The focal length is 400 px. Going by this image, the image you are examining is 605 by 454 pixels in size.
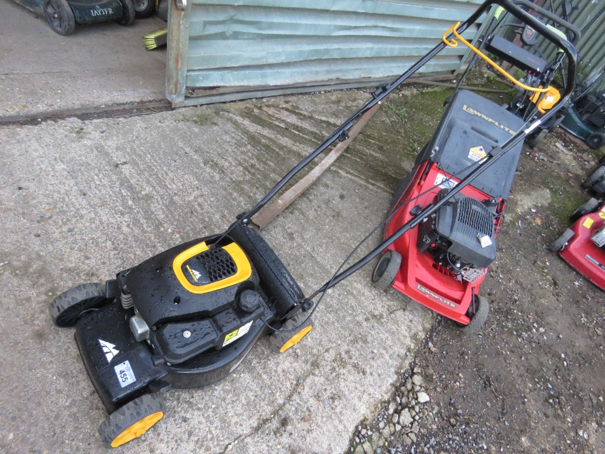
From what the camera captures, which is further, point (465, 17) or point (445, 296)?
point (465, 17)

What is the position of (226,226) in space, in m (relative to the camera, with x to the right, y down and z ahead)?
(-0.48, 0.00, 2.52)

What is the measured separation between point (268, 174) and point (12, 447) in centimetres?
208

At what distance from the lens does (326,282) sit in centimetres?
250

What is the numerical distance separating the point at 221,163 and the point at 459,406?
2173mm

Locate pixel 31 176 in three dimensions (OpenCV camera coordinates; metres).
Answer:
(-1.58, -0.30, 2.33)

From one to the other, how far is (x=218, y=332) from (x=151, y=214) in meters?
1.16

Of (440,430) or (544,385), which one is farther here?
(544,385)

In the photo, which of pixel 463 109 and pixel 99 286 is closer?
pixel 99 286

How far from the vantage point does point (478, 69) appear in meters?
5.59

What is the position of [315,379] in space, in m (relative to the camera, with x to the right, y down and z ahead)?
(0.07, 0.78, 2.04)

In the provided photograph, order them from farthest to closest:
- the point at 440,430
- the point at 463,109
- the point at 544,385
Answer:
the point at 463,109
the point at 544,385
the point at 440,430

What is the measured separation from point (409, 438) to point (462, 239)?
1045 mm

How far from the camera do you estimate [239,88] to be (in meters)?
3.44

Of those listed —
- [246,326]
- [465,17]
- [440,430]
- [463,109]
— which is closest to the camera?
[246,326]

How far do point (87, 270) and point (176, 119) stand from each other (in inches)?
57.9

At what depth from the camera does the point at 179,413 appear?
1.74m

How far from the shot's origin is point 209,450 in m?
1.69

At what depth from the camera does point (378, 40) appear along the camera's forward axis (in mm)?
4211

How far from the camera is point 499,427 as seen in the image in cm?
218

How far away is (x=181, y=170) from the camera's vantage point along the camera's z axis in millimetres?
2740

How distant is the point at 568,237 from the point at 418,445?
228cm

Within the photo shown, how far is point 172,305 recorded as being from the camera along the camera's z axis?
1.46 meters
